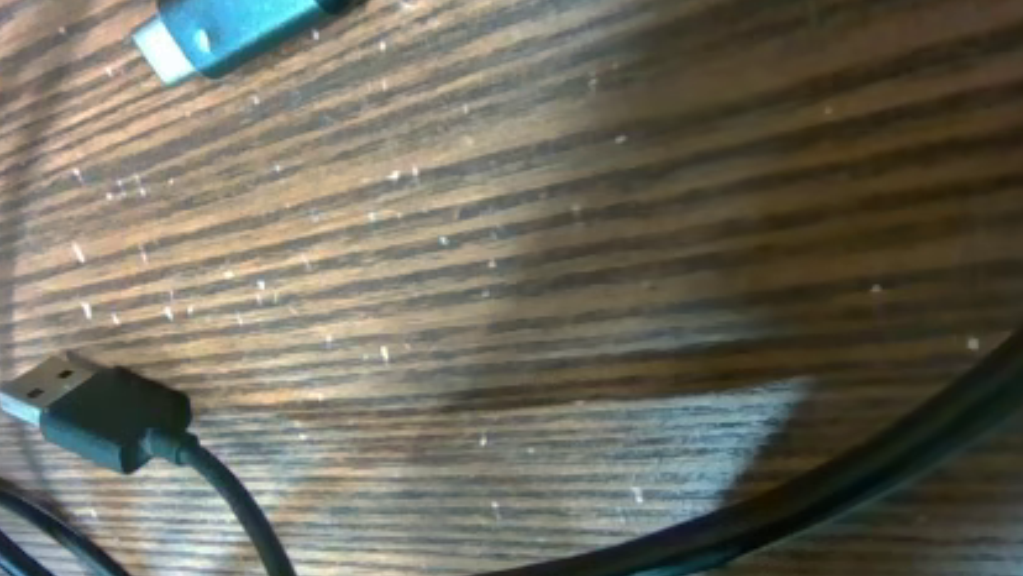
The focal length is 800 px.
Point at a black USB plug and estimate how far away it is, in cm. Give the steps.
Position in the image: (107, 414)
Edges: (77, 453), (110, 370)
Size in pixels = sqrt((110 - 77)**2 + (453 - 370)**2) = 89 px
Physical size ~ 1.5 cm
Depth = focal length * physical size / size in pixels = 800 * 1.5 / 89 = 13.5 cm
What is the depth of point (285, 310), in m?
0.117
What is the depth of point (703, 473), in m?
0.097
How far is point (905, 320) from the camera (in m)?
0.080
